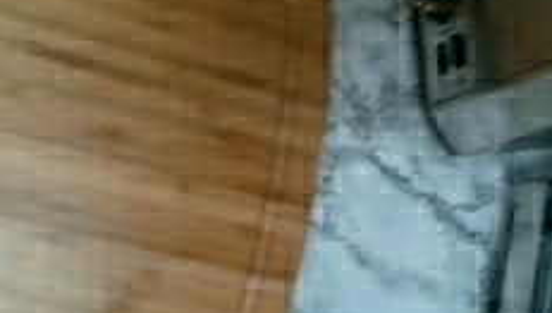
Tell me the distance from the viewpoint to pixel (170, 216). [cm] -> The distance from the camera to pixel (170, 216) comes out to 35.5 centimetres.
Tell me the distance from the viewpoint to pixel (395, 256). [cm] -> The distance between the lens and pixel (395, 256) is 40.2 centimetres.
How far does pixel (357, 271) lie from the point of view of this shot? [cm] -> The camera depth at pixel (357, 271) is 39.5 centimetres.
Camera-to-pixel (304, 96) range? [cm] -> Pixel (304, 96) lies at roughly 38.1 centimetres from the camera.
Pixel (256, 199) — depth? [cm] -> Pixel (256, 199) sits 36.7 centimetres from the camera.
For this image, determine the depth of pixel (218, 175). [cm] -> Pixel (218, 175) has a depth from the camera of 36.4 centimetres.
